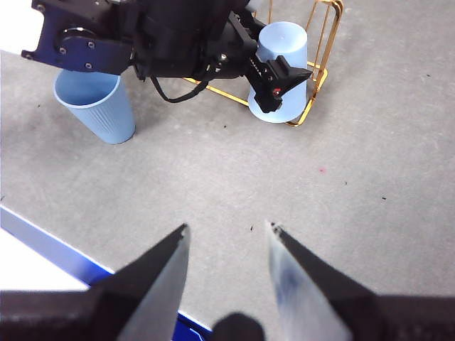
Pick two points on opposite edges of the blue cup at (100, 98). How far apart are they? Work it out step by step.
Actual span ≈ 7.6 cm
Edge pixels: (80, 121), (120, 77)
Span in pixels = √((120 - 80)² + (121 - 77)²) = 59 px
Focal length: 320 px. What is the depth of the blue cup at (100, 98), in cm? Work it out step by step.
Distance = focal length · actual span / span in pixels = 320 · 7.6 / 59 = 41.2 cm
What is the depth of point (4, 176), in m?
0.456
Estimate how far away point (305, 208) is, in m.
0.435
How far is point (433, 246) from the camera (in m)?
0.410
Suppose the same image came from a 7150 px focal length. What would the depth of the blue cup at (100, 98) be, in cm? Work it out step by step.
Distance = focal length · actual span / span in pixels = 7150 · 7.6 / 59 = 921.0 cm
